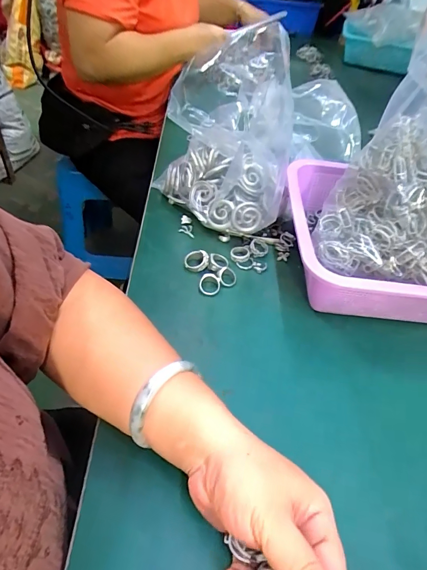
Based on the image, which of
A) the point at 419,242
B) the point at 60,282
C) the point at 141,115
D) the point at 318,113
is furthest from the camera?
the point at 141,115

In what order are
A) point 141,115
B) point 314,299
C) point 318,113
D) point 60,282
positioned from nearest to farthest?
point 60,282
point 314,299
point 318,113
point 141,115

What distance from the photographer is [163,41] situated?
28.91 inches

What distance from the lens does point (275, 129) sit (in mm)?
536

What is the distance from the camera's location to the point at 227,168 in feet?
1.470

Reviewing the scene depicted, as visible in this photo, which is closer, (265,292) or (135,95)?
(265,292)

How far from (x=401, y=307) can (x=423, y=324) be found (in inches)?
2.52

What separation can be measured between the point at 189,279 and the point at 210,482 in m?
0.233

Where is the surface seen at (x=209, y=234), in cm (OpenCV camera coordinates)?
(-0.6, -6.5, 46.9)

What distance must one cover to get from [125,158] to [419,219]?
64.3 cm

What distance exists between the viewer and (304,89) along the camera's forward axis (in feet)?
2.019

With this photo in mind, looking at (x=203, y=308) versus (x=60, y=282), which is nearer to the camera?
(x=60, y=282)

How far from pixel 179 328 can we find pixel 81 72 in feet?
1.853

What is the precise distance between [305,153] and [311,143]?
101mm

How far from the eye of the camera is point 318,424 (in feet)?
1.080

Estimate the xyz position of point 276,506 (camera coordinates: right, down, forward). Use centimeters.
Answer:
(3.4, 12.1, 19.9)

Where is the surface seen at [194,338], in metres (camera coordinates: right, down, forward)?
(-0.019, 0.055, 0.370)

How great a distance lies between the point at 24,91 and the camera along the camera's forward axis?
88.08 inches

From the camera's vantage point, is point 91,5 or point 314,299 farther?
point 91,5

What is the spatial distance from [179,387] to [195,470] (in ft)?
0.178

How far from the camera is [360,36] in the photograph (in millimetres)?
917

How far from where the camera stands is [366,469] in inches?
11.88

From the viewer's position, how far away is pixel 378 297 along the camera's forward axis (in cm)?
34.0
